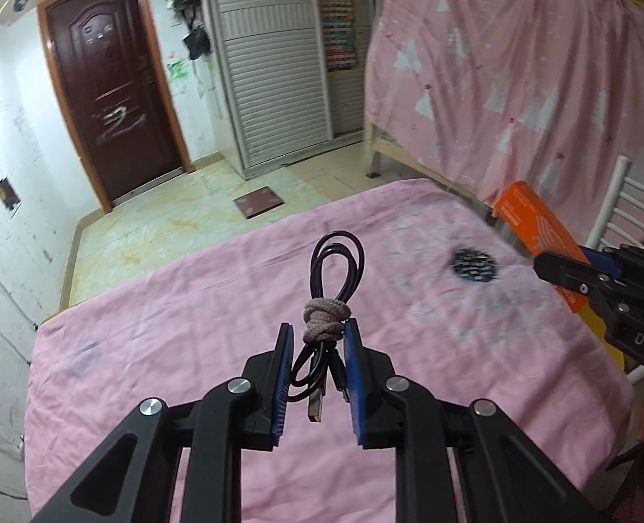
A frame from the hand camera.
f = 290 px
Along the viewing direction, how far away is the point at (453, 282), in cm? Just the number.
25
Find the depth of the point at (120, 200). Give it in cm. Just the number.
203
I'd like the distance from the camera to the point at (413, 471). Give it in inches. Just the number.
2
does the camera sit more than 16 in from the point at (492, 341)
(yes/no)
no
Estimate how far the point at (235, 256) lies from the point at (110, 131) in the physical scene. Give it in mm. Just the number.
2390
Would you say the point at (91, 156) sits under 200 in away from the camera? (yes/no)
yes
